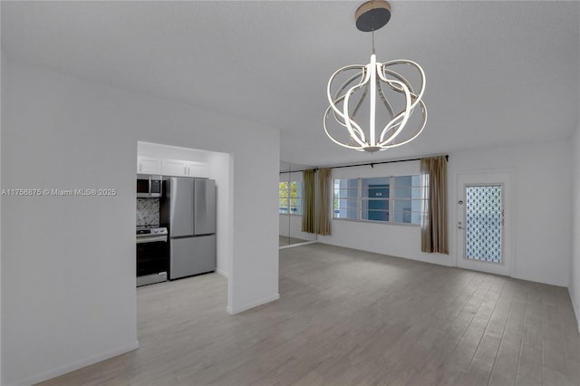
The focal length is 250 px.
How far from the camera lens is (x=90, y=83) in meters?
2.21

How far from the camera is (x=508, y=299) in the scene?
3.65 metres

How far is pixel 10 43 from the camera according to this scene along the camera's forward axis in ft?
5.41

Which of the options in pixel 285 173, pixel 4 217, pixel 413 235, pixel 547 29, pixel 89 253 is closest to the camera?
pixel 547 29

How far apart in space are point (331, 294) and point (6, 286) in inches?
136

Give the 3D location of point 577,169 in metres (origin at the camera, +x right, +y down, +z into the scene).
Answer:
(3.66, -0.29, 3.16)

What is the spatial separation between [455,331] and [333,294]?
1.57 m

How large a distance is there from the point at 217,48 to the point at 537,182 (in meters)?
5.68

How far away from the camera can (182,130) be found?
273cm

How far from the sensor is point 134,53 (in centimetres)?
175

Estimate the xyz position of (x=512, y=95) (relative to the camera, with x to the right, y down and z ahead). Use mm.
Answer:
(2128, -932, 2375)

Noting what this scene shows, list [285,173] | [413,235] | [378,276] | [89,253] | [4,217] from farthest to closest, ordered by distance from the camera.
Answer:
1. [285,173]
2. [413,235]
3. [378,276]
4. [89,253]
5. [4,217]

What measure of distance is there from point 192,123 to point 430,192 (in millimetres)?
5167

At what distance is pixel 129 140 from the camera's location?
2412 millimetres

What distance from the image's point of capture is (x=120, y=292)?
2.37 meters

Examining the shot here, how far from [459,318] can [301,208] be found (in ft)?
19.5

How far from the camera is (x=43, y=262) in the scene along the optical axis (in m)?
2.02

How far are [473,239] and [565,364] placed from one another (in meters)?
3.22

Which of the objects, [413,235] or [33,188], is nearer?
[33,188]

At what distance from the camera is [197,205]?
4.52m

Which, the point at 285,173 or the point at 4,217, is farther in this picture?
the point at 285,173

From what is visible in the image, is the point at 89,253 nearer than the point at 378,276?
Yes

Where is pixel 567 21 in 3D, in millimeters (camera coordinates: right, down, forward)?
(1510, -933, 1350)
